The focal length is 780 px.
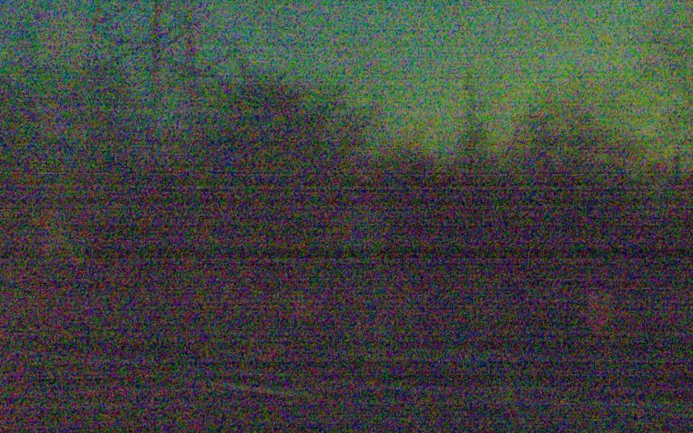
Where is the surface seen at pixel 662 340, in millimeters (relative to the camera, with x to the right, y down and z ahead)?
(6109, 2324, 14478)

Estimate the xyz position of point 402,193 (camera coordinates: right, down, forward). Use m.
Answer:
(1.81, -0.70, 24.36)

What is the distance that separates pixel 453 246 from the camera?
23.4 meters

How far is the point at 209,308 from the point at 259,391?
3333 millimetres

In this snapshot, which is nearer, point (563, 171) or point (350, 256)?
point (563, 171)

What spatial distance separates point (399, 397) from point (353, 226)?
538 centimetres

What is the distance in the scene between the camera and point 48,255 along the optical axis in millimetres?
36966

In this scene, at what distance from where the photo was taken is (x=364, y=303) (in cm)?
2315

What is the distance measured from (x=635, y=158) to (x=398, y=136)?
757cm

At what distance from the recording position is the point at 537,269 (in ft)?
68.8

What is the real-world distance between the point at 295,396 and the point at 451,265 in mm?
7095

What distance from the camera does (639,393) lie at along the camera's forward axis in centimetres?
1923

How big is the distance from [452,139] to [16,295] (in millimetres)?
23478

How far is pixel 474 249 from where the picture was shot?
75.0ft

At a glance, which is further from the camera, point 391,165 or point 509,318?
point 391,165

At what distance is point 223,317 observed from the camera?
25.5 meters

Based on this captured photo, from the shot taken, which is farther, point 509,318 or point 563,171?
point 563,171

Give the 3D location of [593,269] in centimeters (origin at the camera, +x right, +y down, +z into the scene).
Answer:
(639, 131, 1964)

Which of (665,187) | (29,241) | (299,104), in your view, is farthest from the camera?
(29,241)

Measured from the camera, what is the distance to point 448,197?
23.4 meters

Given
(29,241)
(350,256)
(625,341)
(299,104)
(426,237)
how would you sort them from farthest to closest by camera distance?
1. (29,241)
2. (299,104)
3. (350,256)
4. (426,237)
5. (625,341)

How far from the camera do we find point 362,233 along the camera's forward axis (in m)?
24.9

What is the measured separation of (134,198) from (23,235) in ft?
19.1
